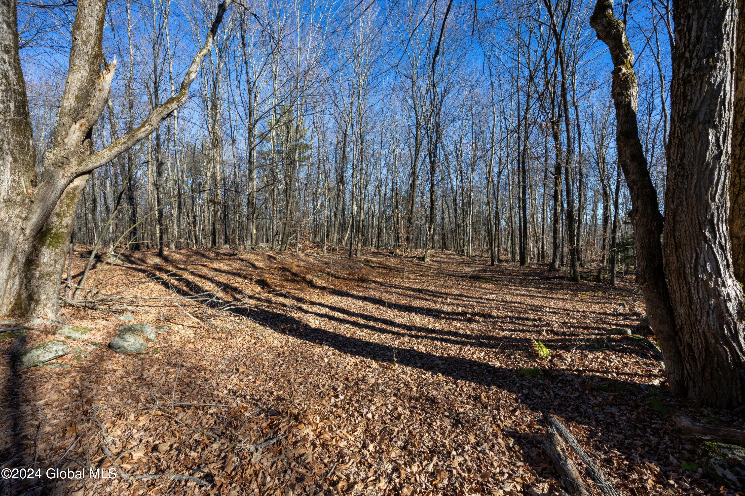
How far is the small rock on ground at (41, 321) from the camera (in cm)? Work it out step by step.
Endpoints: (29, 322), (57, 322)
Physical size ≈ 35.9 cm
Apparent size = 57 - 29 = 28 px
Focal length ≈ 290 px
Distance = focal length * physical size / apparent size = 290 * 35.9 / 28 = 371.8 cm
